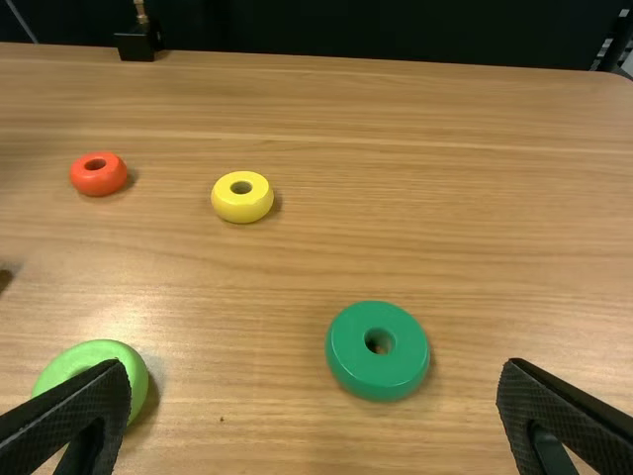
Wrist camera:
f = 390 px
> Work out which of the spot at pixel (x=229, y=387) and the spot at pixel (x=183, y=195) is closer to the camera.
The spot at pixel (x=229, y=387)
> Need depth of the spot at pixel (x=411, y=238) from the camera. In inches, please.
About 11.7in
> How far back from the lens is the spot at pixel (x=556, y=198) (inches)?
About 13.4in
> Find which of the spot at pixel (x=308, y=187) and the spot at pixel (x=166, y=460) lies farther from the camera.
The spot at pixel (x=308, y=187)
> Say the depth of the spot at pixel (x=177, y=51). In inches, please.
About 21.5in
